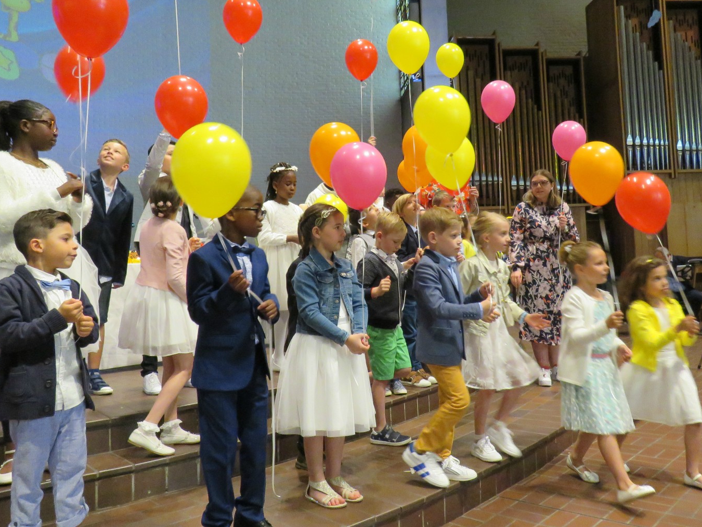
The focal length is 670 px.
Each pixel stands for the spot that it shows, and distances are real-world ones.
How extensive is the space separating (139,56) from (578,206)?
6132mm

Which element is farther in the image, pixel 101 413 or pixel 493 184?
pixel 493 184

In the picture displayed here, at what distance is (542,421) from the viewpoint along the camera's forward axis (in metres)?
4.01

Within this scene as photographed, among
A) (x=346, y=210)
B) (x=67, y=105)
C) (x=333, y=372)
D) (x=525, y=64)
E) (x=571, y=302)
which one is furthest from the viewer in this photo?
(x=525, y=64)

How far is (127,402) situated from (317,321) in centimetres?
149

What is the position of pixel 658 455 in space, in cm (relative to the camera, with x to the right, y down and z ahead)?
(165, 103, 366)

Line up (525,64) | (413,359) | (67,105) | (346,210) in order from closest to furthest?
1. (346,210)
2. (413,359)
3. (67,105)
4. (525,64)

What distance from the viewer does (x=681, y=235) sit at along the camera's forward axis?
8.72 meters

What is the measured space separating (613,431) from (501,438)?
1.87 ft

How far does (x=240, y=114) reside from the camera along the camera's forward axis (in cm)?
987

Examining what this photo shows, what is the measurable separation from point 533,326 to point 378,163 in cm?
102

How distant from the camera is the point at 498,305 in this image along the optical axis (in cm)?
335

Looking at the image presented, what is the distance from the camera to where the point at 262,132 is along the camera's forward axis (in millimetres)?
9746

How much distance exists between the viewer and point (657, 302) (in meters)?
3.24

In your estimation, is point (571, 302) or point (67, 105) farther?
point (67, 105)

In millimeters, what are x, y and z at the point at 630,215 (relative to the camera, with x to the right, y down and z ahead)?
(1603, -279, 3824)

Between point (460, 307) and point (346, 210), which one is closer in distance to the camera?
point (460, 307)

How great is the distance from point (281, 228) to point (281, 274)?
0.89ft

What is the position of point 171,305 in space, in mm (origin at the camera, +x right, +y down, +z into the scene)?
(-860, 196, 3268)

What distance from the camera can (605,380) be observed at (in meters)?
3.18

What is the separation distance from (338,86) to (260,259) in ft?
26.3

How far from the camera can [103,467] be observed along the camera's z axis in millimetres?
2861

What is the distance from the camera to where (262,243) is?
3.88m
